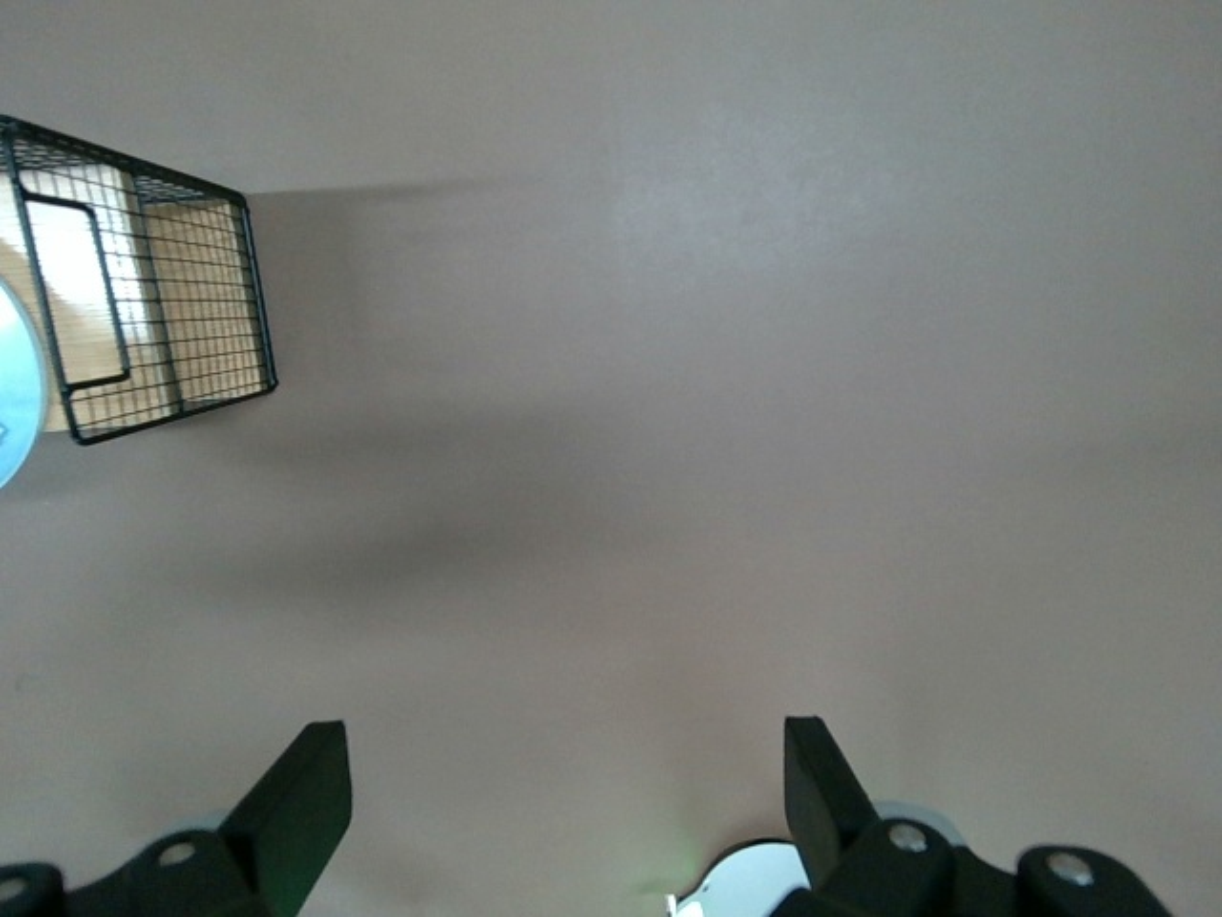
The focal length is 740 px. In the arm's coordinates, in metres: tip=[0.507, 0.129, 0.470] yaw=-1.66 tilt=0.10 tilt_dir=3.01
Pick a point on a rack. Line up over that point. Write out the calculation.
Rack: pixel (134, 306)
Spot straight below the gripper: (599, 413)
Error right in the image ≈ -0.273 m
Error up in the image ≈ 0.095 m
Image right, in the arm's axes = (cos(yaw), sin(yaw)) = (cos(-1.66), sin(-1.66)) = (-0.089, -0.996)
Image up, in the arm's axes = (-sin(yaw), cos(yaw)) = (0.996, -0.089)
Move = error right * image right + error up * image up = -0.273 * (-0.089, -0.996) + 0.095 * (0.996, -0.089) = (0.119, 0.263) m
New position = tip + move = (0.507, 0.129) + (0.119, 0.263) = (0.626, 0.392) m
Length of the move = sqrt(0.119^2 + 0.263^2) = 0.289 m
Lined up before moving (within 0.02 m)? 0.289 >= 0.02, so no
